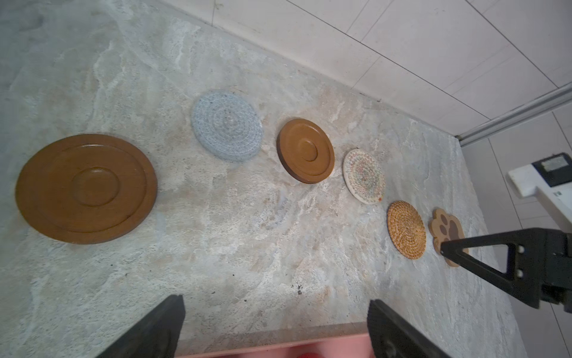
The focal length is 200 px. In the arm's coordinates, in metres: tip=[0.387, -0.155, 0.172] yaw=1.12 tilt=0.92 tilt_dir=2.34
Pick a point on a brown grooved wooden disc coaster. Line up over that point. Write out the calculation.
Brown grooved wooden disc coaster: pixel (86, 185)
Going straight down, the gripper lands at: (216, 289)
Offset right in the image ≈ -0.143 m
Offset up in the image ≈ 0.095 m
Image right, in the arm's axes = (cos(yaw), sin(yaw)) = (cos(1.12), sin(1.12)) = (0.436, 0.900)
Image up, in the arm's axes = (-sin(yaw), cos(yaw)) = (-0.900, 0.436)
Move = offset right × image right + offset up × image up = -0.143 × (0.436, 0.900) + 0.095 × (-0.900, 0.436) = (-0.148, -0.087) m
Target = tip + move = (0.387, -0.155) + (-0.148, -0.087) = (0.239, -0.242) m
Distance to move = √((-0.148)² + (-0.087)²) = 0.172 m
Already lined up (within 0.02 m)? 0.172 ≥ 0.02, so no
